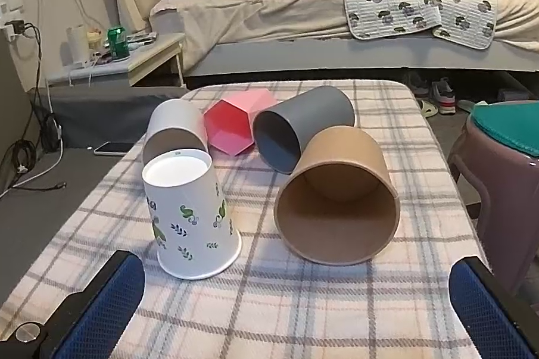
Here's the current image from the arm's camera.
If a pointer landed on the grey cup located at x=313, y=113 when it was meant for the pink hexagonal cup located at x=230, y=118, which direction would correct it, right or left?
left
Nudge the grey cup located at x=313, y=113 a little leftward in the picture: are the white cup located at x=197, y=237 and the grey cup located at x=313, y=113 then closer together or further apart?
closer together
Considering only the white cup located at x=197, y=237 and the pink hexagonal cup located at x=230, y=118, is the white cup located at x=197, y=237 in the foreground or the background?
the foreground
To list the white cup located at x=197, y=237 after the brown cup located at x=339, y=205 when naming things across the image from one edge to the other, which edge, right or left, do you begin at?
right
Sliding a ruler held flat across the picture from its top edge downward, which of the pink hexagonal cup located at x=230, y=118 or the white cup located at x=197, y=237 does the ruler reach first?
the pink hexagonal cup
